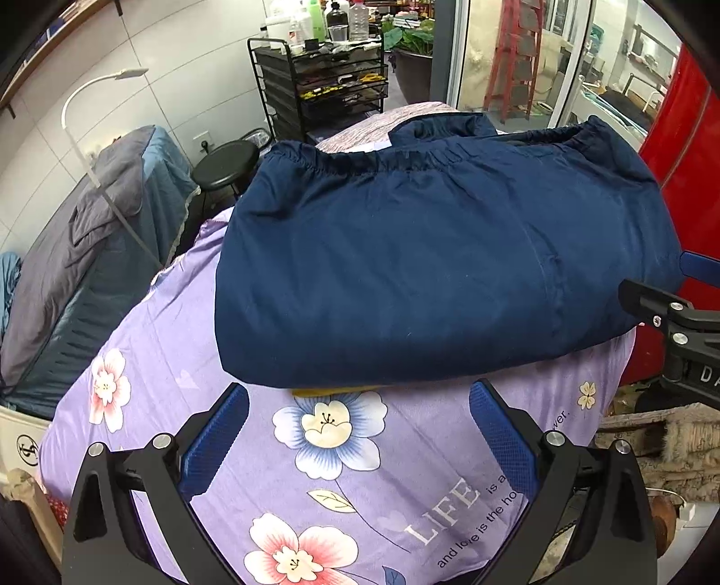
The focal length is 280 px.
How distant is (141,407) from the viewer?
0.322 m

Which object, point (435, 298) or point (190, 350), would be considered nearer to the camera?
point (435, 298)

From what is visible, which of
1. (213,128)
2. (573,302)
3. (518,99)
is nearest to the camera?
(573,302)

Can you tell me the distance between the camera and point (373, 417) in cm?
29.9

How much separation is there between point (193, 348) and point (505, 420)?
1.371 ft

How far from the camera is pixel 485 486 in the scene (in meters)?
0.242

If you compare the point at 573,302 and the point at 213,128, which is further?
the point at 213,128

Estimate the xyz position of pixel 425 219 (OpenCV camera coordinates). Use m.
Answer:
(0.058, -0.072, 0.231)

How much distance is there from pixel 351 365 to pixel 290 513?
232 millimetres

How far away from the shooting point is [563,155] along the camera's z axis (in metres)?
0.238

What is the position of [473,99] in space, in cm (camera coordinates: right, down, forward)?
(83.5, -147.6, 147.8)

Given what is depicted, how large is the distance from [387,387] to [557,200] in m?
0.279

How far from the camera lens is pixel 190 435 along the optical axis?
7.0cm

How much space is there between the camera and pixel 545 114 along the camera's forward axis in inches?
65.64

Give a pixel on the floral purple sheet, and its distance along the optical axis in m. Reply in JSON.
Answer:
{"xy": [315, 472], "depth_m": 0.280}

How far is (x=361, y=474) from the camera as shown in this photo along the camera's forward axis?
0.273 meters

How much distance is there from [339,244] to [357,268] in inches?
1.22

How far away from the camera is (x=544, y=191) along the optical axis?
0.698 feet
